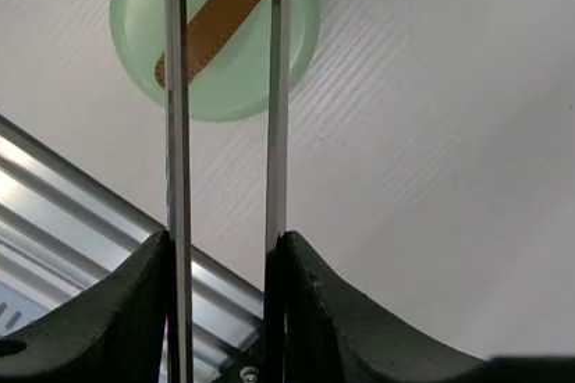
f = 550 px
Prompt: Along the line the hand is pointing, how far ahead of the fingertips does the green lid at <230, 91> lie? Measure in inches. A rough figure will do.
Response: 5in

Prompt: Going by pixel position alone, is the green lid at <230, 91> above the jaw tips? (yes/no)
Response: Yes

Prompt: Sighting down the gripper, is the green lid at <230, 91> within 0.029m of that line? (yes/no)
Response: No

